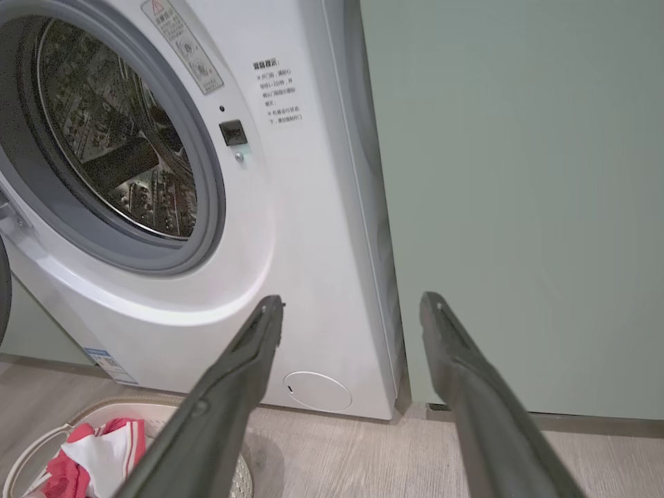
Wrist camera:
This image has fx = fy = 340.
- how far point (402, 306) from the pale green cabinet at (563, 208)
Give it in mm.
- 189 millimetres
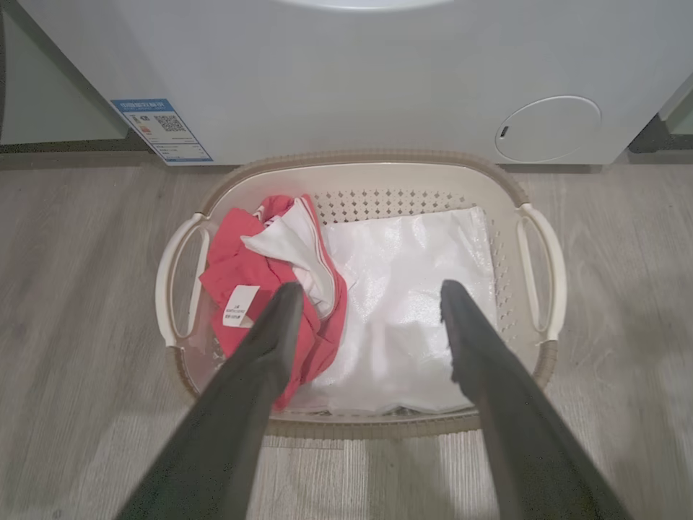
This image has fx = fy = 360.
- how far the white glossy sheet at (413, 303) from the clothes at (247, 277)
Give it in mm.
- 171 millimetres
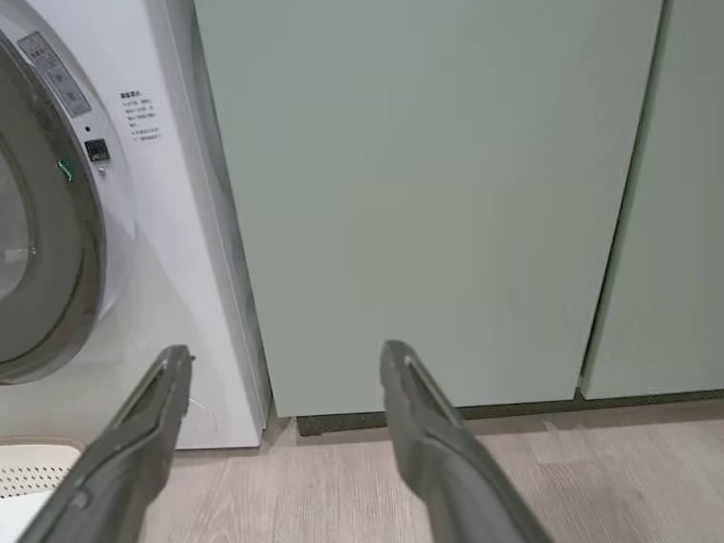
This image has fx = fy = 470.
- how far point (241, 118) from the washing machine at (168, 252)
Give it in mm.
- 177 millimetres
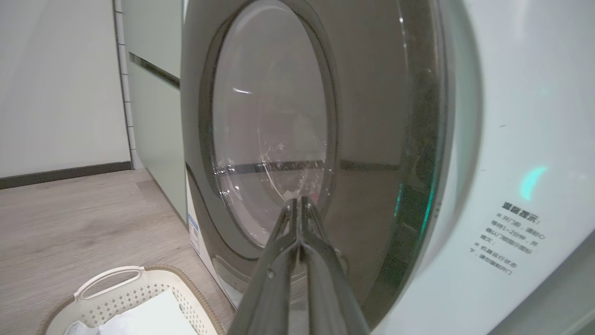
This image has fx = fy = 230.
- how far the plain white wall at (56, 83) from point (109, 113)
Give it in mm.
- 196 millimetres
